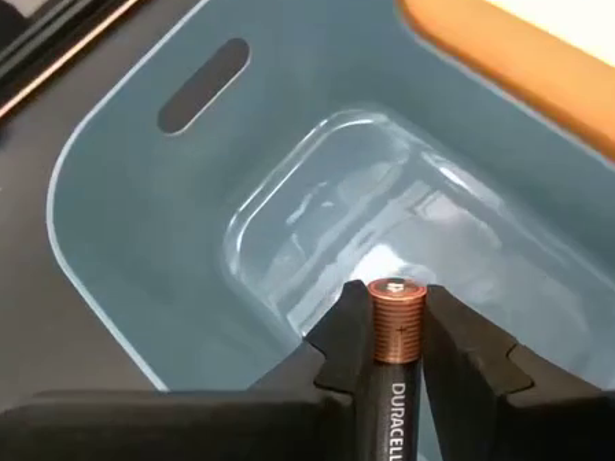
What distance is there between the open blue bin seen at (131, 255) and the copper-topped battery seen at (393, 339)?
about 17.2 centimeters
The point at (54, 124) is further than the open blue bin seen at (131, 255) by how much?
about 14.2 centimeters
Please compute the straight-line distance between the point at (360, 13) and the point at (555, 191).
about 14.9 centimeters
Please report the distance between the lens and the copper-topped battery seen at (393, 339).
about 9.9 centimeters
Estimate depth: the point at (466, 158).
about 28.1 centimeters
